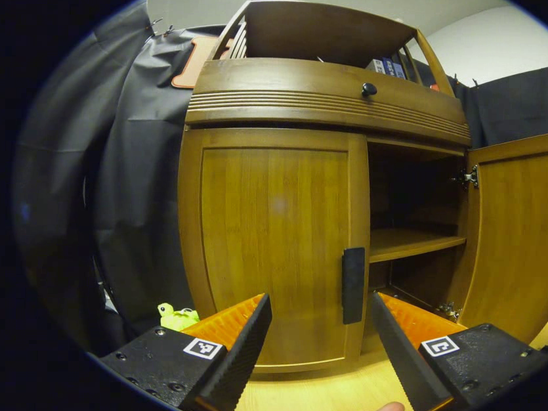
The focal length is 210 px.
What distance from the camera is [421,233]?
1.358 feet

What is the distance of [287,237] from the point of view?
0.272 meters

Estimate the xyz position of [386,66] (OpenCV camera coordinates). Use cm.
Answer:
(33.5, -52.2, 46.6)

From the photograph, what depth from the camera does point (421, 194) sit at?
0.474 meters

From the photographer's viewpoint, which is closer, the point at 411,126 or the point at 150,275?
the point at 411,126

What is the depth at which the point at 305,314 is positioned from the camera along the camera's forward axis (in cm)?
27.4

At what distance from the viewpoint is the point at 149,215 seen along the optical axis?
1.835ft

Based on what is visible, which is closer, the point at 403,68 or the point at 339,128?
the point at 339,128

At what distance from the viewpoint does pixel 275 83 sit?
0.879 feet

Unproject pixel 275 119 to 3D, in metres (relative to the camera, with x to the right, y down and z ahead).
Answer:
(-0.002, -0.132, 0.266)

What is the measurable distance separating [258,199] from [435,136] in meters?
0.329

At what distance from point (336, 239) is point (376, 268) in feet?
1.635

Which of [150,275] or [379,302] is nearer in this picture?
[379,302]

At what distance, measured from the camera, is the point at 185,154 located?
10.24 inches

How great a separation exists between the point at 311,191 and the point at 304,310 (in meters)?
0.198

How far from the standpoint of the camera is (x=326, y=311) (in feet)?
0.904

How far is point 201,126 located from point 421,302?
0.708m
